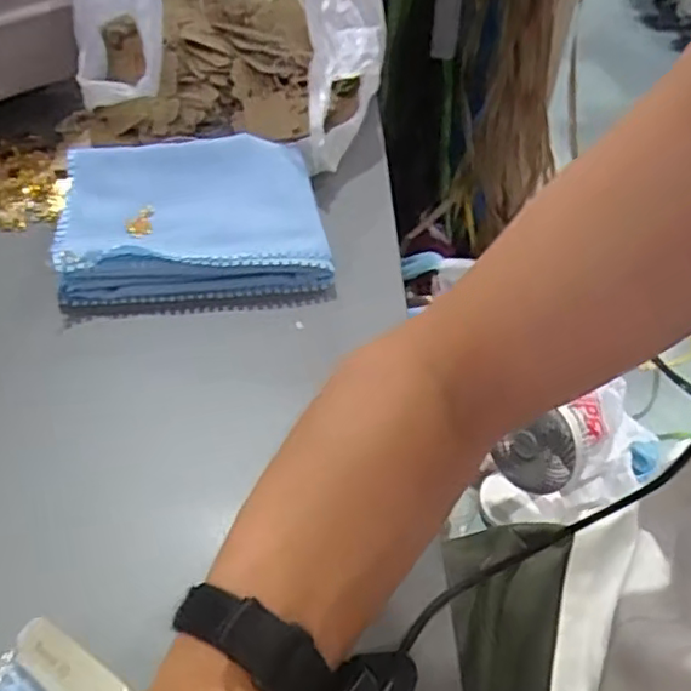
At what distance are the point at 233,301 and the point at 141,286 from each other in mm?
65

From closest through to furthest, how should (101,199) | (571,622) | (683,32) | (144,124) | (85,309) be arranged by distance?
(571,622) → (85,309) → (101,199) → (144,124) → (683,32)

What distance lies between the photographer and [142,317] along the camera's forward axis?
0.517 m

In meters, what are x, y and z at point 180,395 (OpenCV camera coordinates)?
(-0.124, 0.039, 0.545)

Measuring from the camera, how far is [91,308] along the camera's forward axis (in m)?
0.515

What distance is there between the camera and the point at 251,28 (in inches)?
29.35

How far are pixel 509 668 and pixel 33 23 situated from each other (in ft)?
2.097

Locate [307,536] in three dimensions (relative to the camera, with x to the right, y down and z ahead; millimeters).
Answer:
(-15, 74, 280)

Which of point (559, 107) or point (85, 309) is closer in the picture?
point (85, 309)

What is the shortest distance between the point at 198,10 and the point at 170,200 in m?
0.265

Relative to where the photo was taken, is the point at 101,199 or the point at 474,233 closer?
the point at 101,199

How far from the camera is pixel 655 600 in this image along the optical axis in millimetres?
372

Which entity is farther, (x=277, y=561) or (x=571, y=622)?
(x=571, y=622)

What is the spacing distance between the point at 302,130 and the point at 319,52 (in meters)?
0.064

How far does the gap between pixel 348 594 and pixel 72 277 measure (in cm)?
32.6

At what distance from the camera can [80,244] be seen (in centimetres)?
51.6

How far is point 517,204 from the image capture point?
4.900 feet

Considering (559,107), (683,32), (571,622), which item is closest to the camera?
(571,622)

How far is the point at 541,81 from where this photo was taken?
1.367 metres

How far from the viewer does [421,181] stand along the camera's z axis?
1413 mm

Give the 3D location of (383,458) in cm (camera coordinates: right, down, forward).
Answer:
(1.5, 4.5, 29.0)

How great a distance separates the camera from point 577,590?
0.476m

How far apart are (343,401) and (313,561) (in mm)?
71
